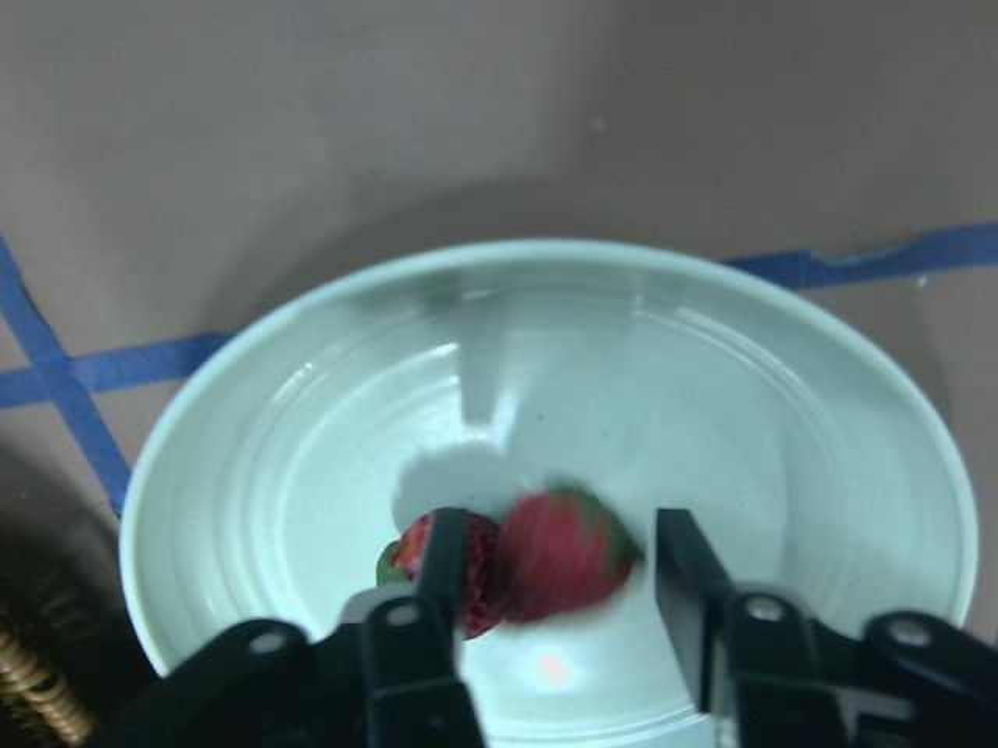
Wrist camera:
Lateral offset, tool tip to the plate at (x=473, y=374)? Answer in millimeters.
20 millimeters left
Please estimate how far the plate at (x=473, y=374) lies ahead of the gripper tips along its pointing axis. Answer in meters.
0.007 meters
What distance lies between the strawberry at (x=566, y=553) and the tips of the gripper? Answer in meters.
0.002 meters
